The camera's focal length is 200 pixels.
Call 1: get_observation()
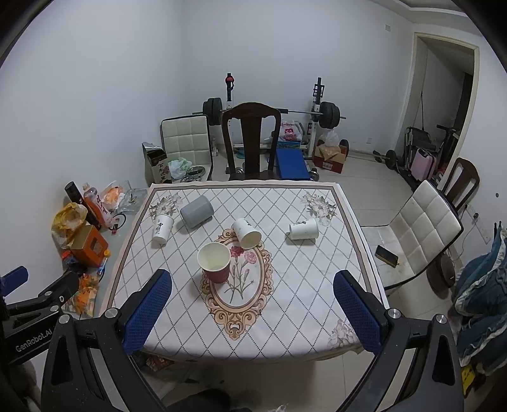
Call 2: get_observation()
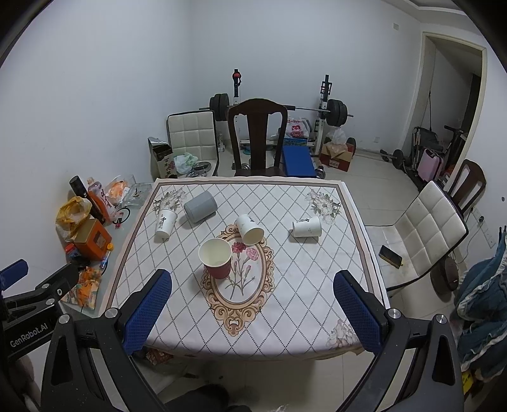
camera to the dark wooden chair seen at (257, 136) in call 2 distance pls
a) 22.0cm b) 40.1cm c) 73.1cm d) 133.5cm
d)
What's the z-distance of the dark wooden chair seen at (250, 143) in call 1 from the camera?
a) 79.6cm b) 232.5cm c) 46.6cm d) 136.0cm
d)
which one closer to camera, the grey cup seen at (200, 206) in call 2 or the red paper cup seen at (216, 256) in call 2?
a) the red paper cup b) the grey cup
a)
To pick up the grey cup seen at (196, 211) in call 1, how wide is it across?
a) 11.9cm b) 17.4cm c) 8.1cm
c)
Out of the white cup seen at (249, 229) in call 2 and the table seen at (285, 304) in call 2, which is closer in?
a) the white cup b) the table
b)
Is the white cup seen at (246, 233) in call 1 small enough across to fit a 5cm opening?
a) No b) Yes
a)
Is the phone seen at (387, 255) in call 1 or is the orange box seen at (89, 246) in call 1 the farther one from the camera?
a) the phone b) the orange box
a)
